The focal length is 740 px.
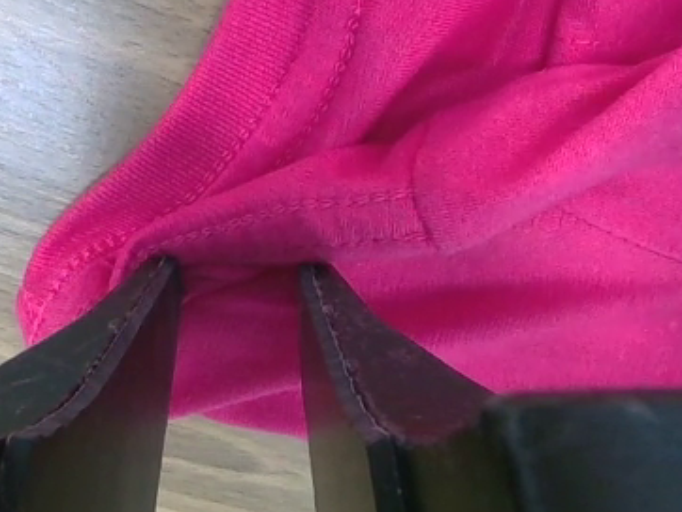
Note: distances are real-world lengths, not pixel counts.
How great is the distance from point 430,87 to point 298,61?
0.025 meters

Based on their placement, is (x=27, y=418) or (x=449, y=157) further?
(x=449, y=157)

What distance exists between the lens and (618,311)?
0.162 m

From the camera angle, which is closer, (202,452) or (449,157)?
(449,157)

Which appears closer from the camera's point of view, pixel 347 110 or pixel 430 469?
pixel 430 469

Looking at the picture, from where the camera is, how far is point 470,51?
0.443ft

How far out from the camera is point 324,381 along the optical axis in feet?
0.293

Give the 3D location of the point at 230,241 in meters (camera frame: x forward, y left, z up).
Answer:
(0.139, 0.021, 0.003)

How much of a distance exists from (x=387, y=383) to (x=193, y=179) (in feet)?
0.224

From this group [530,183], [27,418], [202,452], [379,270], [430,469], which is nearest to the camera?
[430,469]

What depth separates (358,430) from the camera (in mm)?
67

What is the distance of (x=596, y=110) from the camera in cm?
13.2

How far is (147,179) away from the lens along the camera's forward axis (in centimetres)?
13.7

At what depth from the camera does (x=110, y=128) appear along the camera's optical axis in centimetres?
13.6

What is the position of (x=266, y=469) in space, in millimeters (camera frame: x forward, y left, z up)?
(178, 18, -50)

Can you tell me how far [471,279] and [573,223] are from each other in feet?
0.075

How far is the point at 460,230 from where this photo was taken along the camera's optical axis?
0.442 ft

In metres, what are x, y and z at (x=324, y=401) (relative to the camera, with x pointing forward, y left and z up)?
(0.089, 0.002, -0.017)

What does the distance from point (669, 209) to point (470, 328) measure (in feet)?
0.150

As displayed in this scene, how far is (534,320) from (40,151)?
0.345ft

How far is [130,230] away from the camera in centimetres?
14.1

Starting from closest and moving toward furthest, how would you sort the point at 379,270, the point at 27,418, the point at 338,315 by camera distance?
the point at 27,418, the point at 338,315, the point at 379,270

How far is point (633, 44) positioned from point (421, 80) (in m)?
0.038
